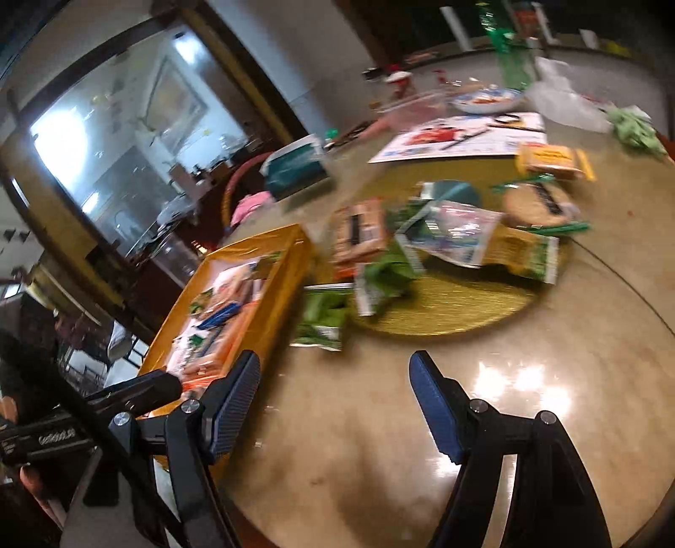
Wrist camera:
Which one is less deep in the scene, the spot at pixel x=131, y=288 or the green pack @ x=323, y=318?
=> the green pack @ x=323, y=318
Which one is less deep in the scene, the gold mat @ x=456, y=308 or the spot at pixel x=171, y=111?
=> the gold mat @ x=456, y=308
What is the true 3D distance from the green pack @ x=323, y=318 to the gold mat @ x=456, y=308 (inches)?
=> 4.3 inches
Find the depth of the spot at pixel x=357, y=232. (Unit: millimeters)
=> 273 millimeters
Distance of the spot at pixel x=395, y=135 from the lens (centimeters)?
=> 50.6 centimeters
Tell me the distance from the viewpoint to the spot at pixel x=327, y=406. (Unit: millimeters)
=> 213 millimeters
